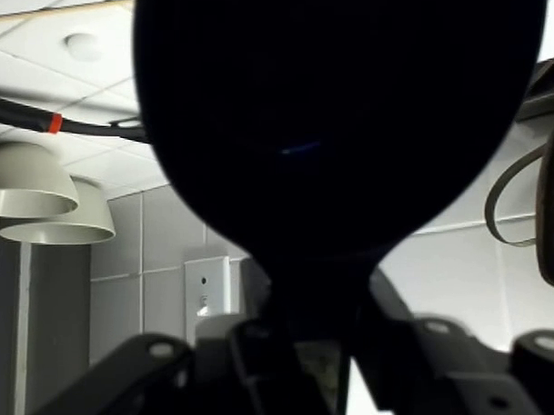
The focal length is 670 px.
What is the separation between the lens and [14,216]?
74.1 centimetres

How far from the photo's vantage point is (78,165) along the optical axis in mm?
776

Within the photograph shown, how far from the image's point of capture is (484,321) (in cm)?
61.6

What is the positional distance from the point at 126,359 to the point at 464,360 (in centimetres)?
5.8

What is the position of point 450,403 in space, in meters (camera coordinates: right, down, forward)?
(0.025, 0.029, 0.102)

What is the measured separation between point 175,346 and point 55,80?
476 millimetres

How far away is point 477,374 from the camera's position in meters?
0.111

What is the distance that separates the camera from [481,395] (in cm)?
10.3

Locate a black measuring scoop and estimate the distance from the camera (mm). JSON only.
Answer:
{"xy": [335, 56], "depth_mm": 163}

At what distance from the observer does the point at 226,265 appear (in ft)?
2.598

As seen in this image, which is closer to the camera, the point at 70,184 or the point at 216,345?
the point at 216,345

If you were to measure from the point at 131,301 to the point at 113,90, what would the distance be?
0.386m

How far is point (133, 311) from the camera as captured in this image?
2.874 ft

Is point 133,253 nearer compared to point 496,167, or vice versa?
point 496,167

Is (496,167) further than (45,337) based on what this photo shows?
No

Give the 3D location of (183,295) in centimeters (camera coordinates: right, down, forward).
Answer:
(-11.9, 11.1, 82.8)

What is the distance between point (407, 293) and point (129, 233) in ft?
1.333

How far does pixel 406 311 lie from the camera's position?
14.2 cm
